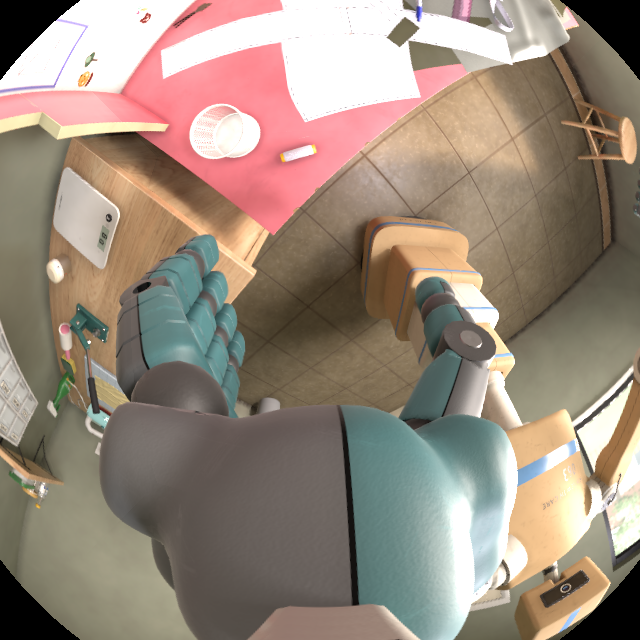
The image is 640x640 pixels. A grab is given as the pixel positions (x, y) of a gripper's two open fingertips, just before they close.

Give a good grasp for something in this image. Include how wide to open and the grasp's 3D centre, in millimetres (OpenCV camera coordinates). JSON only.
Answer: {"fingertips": [[294, 142], [302, 164]], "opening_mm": 42, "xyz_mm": [-36, -275, 331]}

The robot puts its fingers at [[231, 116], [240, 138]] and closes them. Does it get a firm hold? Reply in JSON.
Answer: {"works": false, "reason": "too_narrow"}

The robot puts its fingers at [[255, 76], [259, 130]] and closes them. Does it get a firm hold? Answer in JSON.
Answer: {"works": false, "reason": "slips"}

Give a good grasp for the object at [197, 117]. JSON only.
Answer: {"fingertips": [[215, 160], [233, 104]]}

